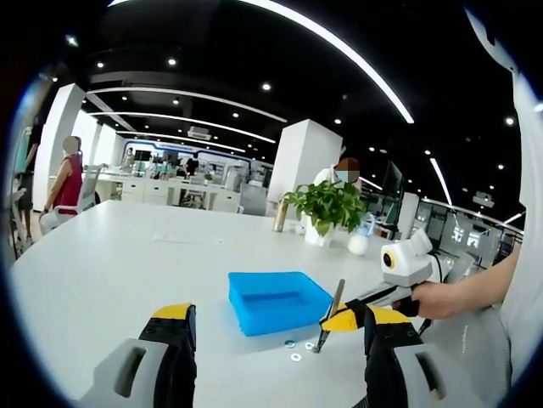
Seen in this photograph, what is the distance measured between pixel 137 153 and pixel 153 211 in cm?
481.8

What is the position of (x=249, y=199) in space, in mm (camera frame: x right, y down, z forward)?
(-518, -335, 2711)

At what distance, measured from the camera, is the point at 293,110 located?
9.859 feet

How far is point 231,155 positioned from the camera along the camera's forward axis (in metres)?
4.961

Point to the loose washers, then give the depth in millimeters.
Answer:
(296, 358), 204 millimeters

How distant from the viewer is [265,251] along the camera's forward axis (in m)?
0.632

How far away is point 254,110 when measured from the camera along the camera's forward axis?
3160mm

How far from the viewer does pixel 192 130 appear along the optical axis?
4354mm

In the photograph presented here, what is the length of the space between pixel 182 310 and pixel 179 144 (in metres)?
5.869

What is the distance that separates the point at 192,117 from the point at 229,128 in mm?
1146

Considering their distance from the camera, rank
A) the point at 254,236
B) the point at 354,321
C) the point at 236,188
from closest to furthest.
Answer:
the point at 354,321 → the point at 254,236 → the point at 236,188

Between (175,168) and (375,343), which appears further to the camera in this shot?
(175,168)

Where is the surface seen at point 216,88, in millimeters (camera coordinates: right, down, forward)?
(-1218, -2440, 2474)

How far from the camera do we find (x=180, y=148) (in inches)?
175.89

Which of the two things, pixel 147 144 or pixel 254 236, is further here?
pixel 147 144

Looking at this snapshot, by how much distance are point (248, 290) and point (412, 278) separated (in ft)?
0.956

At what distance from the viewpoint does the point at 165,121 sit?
150.57 inches

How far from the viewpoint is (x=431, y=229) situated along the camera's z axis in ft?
13.376
